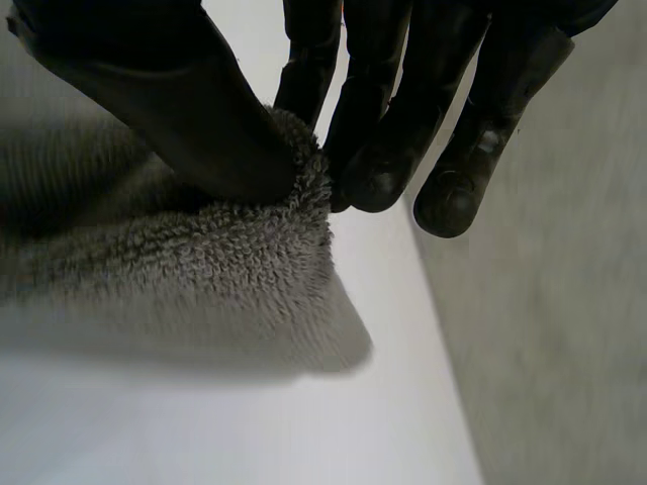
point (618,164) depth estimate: 21.1 inches
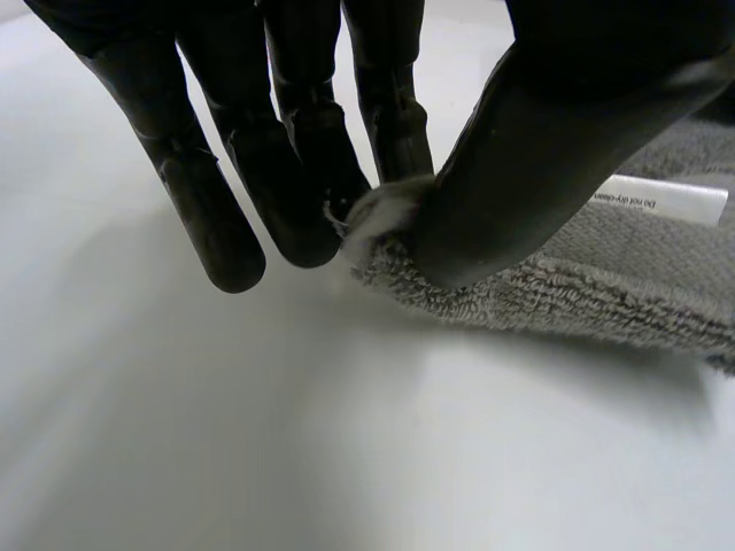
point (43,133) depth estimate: 7.8 inches
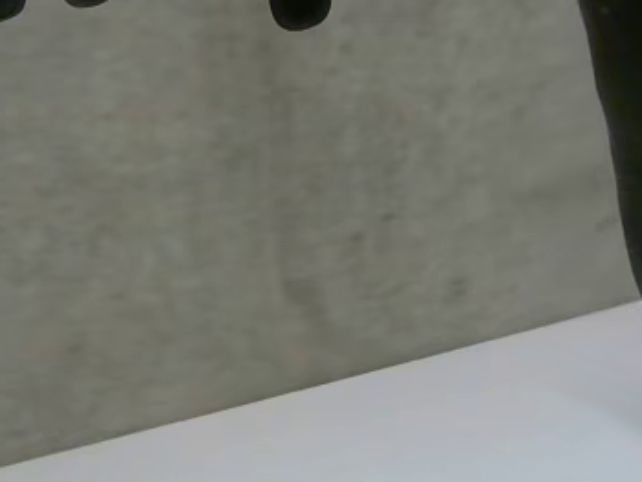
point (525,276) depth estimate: 33.6 inches
